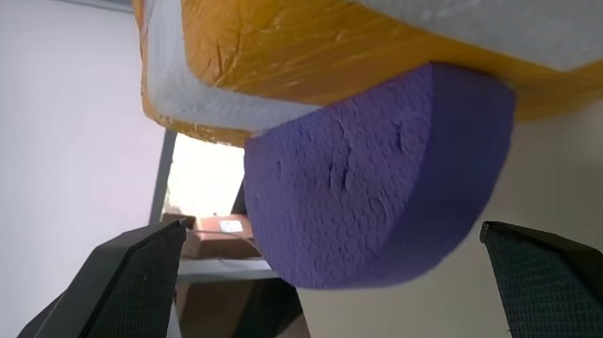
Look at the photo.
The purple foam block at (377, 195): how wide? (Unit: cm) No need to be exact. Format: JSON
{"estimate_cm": 4}
